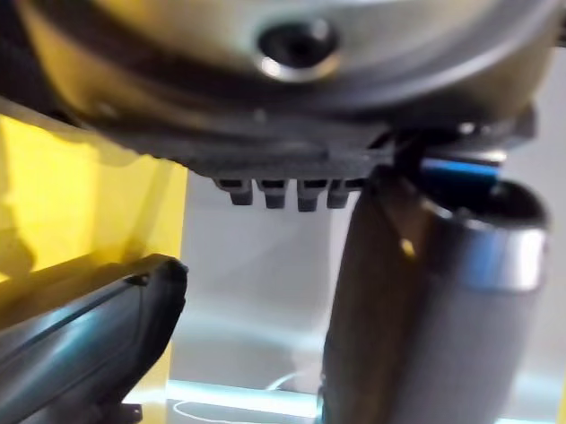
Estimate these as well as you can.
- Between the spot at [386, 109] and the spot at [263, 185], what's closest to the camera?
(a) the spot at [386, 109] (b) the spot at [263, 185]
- (a) the spot at [386, 109]
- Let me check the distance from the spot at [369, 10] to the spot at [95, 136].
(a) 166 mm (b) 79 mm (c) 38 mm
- (a) 166 mm
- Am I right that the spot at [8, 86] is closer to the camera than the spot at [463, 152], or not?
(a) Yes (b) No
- (b) No
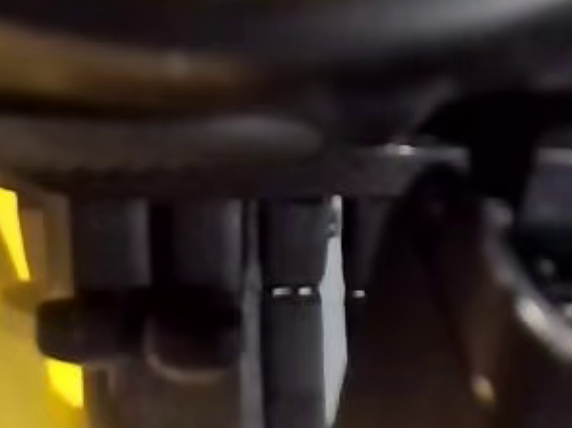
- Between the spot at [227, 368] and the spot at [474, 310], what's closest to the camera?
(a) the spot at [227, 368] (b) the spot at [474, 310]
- (b) the spot at [474, 310]
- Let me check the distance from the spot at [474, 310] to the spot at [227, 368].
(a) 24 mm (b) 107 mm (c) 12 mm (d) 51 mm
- (d) 51 mm
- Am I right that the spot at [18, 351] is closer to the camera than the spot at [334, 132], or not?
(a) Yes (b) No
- (b) No
